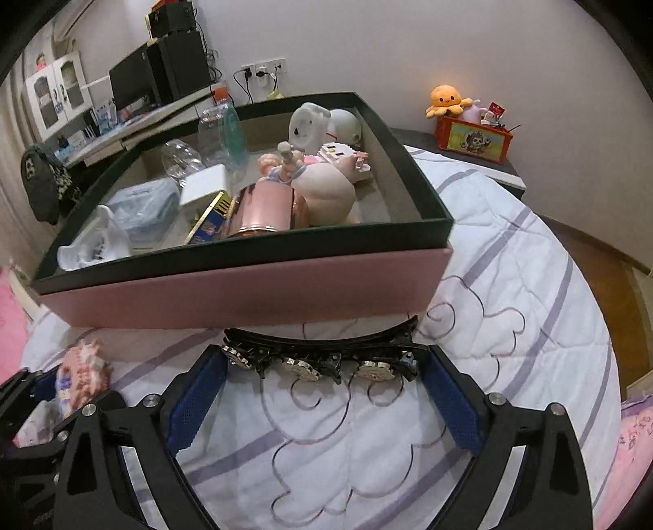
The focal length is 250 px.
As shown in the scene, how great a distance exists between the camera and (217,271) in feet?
0.299

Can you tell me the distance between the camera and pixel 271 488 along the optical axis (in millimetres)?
78

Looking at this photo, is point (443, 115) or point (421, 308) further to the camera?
point (443, 115)

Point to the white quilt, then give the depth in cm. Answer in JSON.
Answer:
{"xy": [510, 285], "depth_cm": 12.2}

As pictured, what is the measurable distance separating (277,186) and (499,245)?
0.489 ft

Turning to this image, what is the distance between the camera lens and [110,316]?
0.118m

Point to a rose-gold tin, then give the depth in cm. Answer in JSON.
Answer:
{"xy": [265, 208], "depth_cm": 11.7}

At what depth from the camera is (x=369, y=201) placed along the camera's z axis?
17.6 cm

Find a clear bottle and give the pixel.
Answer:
[223, 135]

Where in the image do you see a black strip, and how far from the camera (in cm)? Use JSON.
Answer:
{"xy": [327, 345], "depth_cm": 10.4}

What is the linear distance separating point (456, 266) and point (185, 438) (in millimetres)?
158

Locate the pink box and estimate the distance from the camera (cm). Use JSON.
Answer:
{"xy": [245, 290], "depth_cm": 10.1}

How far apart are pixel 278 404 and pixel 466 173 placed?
9.65 inches

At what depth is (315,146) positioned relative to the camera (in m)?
0.194

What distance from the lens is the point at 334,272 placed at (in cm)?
9.5

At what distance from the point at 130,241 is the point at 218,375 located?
14.0cm

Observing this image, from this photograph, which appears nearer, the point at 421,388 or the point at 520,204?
the point at 421,388

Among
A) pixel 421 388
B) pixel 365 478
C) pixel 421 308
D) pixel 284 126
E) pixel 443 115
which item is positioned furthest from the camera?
pixel 443 115

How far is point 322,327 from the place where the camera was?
0.122 m

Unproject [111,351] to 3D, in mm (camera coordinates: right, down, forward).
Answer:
(-141, 48, 120)

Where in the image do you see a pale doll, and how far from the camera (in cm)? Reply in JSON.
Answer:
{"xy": [323, 196], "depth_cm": 13.6}

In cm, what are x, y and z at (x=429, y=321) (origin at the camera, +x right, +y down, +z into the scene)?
(5.4, 2.1, 11.7)

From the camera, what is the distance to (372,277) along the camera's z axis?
0.099 m
